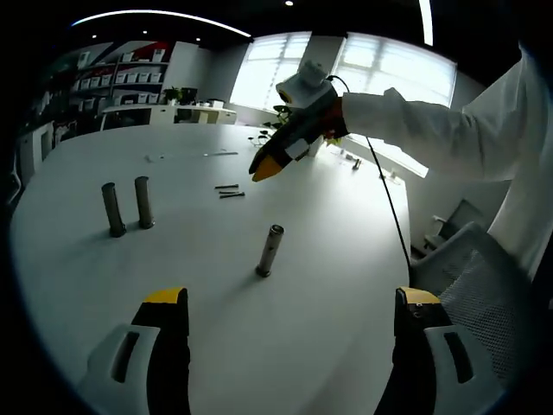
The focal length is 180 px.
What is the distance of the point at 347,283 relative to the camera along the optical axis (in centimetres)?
22.3

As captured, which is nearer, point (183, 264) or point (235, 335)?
point (235, 335)

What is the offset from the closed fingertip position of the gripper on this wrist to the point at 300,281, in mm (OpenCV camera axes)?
(11, 25, 90)

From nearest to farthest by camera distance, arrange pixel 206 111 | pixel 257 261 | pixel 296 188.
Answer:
pixel 257 261
pixel 296 188
pixel 206 111

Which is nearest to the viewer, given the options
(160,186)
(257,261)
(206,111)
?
(257,261)

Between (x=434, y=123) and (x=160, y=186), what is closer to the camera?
(x=434, y=123)

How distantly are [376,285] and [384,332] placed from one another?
7.9cm

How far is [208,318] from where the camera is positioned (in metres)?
0.13

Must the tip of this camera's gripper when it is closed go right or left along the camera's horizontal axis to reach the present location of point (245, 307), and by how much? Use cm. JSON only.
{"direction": "left", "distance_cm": 4.4}

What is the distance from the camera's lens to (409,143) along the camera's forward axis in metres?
0.21

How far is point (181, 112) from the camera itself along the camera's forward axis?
128.00 inches

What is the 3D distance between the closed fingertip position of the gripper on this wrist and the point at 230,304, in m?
0.08

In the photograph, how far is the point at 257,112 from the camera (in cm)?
328.4

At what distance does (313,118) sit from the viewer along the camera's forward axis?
0.23 meters

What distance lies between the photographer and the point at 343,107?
229mm

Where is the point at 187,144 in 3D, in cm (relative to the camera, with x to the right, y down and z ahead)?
(-33.4, -22.0, 51.2)

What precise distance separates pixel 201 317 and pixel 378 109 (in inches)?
12.79

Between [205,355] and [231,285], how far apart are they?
0.265 feet

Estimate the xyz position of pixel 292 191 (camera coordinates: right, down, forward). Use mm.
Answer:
(11, -46, 425)

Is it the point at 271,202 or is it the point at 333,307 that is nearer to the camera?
the point at 333,307

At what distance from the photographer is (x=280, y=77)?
9.219 ft

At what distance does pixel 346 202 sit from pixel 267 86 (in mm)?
3571

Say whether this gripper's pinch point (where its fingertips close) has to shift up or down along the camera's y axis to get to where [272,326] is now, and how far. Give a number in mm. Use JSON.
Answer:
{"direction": "down", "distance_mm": 48}

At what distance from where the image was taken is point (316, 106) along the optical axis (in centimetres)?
21.9

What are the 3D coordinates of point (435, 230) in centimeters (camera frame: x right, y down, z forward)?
(198.0, 25.7, 185.5)

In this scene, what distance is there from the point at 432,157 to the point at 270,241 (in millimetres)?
255

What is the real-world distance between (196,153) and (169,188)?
23.0 cm
